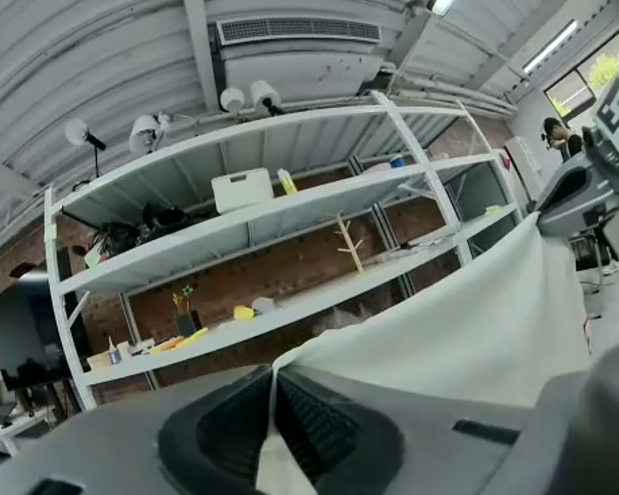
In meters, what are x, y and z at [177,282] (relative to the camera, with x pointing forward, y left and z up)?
(1.171, 0.885, -0.228)

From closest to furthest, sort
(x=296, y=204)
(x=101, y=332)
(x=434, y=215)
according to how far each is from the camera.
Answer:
(x=296, y=204) → (x=101, y=332) → (x=434, y=215)

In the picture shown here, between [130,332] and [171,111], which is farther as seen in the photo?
[171,111]

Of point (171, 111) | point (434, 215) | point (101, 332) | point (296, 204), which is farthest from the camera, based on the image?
point (434, 215)

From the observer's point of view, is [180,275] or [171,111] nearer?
[180,275]

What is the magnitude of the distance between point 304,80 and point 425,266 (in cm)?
183.6

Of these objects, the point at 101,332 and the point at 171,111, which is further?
the point at 171,111

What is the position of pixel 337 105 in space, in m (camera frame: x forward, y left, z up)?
(1.781, -0.308, 1.344)

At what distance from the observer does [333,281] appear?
127.9cm

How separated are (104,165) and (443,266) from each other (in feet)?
10.23

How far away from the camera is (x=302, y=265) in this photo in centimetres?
143.7

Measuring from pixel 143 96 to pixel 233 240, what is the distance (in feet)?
4.80

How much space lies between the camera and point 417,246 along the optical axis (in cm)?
98.7

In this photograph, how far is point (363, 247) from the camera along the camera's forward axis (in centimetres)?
158.8

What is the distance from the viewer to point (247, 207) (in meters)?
0.77

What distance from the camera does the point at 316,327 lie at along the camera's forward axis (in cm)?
97.7

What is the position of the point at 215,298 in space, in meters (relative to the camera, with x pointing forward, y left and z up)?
(1.223, 0.622, -0.339)

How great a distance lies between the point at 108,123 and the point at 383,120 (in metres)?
2.12

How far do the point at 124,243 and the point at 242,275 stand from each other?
75.4 centimetres

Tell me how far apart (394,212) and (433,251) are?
877 millimetres

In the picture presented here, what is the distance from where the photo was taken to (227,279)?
127.3cm

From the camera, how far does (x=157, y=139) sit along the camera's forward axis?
811 millimetres

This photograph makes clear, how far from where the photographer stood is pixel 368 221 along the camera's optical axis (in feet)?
5.42
